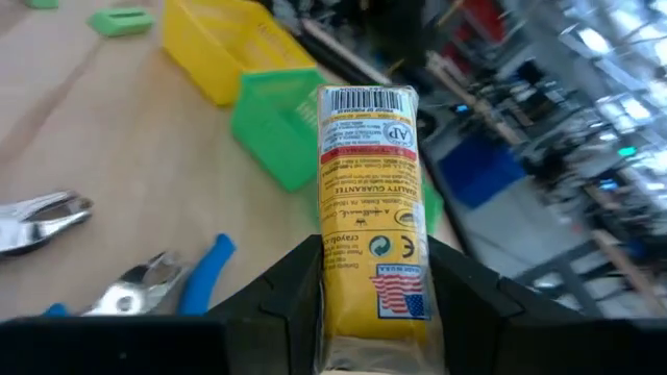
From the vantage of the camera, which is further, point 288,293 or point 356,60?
point 356,60

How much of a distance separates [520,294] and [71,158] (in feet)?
0.83

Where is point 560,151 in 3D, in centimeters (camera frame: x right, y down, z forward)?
(300.6, -52.0, 448.9)

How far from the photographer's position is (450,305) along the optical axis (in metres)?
0.08

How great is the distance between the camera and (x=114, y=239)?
19.8 cm

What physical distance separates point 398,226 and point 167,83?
0.30 meters

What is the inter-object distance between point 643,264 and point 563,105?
2.70m

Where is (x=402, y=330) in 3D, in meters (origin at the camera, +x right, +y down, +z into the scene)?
(0.016, 0.033, 0.080)

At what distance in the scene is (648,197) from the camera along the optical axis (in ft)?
12.89

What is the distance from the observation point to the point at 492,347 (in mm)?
61

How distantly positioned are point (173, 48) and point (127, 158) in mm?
151

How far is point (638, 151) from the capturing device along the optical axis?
4007 mm

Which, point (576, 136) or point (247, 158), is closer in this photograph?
point (247, 158)

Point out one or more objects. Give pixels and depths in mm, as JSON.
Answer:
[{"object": "yellow-orange box", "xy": [370, 198], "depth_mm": 92}]

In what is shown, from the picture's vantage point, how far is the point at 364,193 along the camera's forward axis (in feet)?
0.30

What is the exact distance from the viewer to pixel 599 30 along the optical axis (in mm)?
4002

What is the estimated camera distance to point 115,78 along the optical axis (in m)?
0.28

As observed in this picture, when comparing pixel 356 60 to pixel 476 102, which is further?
pixel 476 102
